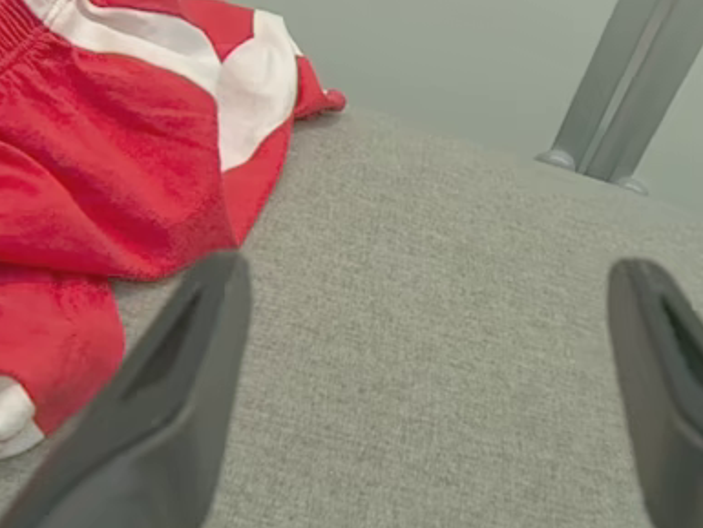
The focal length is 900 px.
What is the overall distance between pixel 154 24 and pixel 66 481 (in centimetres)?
24.6

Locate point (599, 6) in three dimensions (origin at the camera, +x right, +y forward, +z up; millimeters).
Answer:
(202, 709, 210)

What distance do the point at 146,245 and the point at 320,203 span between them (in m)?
0.09

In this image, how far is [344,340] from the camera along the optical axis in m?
0.29

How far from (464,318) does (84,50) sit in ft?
0.52

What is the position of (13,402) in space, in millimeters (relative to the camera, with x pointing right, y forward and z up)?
(-80, 217, -33)

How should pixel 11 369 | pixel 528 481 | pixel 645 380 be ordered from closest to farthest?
pixel 645 380
pixel 11 369
pixel 528 481

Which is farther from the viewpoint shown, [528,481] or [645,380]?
[528,481]

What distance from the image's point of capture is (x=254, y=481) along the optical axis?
24.3 cm

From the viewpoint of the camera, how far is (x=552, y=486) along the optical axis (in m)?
0.27

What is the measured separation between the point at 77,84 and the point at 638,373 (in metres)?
0.24

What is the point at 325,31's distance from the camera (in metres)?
0.74

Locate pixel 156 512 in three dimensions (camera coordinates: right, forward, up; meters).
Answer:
(-0.017, 0.080, -0.022)

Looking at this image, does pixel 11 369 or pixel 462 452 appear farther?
pixel 462 452

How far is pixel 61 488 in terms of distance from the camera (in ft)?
0.24

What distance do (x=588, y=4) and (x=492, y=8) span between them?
0.08m

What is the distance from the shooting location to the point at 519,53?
73.8cm

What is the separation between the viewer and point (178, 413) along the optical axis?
0.08 m

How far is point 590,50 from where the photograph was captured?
0.73 m

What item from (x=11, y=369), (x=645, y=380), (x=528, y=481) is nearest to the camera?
(x=645, y=380)

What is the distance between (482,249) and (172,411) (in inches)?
11.37

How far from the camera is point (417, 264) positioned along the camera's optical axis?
1.114 ft
